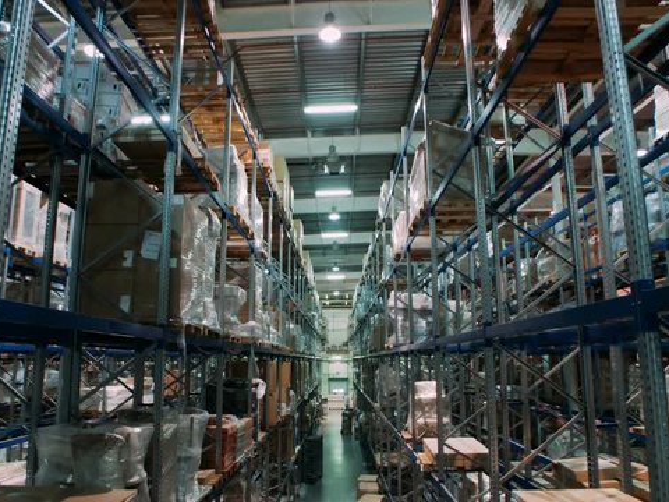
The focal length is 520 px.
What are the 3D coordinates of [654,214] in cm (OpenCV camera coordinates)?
(386, -45, 640)

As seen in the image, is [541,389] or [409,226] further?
[541,389]

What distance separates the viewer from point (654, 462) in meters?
1.91

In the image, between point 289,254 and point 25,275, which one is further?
point 289,254

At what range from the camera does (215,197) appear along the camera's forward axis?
18.1 ft

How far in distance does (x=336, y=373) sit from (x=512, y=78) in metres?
36.5

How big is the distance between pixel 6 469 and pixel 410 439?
5287 millimetres

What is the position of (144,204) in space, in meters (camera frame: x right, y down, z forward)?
(-1.60, -0.39, 4.28)

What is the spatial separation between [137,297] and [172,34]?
310cm

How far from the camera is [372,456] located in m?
14.6

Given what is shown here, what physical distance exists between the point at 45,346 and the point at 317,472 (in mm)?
11477

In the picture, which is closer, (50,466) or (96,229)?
(50,466)

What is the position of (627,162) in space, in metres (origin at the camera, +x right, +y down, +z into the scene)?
(1.11, -0.34, 2.00)

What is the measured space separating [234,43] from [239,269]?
4741mm

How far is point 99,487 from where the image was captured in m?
2.94

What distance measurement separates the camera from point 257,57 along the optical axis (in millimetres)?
10722

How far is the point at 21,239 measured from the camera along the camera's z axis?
6237 millimetres

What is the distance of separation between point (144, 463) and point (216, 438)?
192 centimetres

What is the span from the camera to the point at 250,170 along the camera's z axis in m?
9.14

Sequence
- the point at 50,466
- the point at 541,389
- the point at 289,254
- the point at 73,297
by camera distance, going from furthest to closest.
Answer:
the point at 289,254
the point at 541,389
the point at 73,297
the point at 50,466

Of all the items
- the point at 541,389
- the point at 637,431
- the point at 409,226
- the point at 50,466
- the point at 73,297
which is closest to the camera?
the point at 50,466

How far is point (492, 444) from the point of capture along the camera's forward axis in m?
3.96

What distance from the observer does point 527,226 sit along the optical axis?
27.1 feet
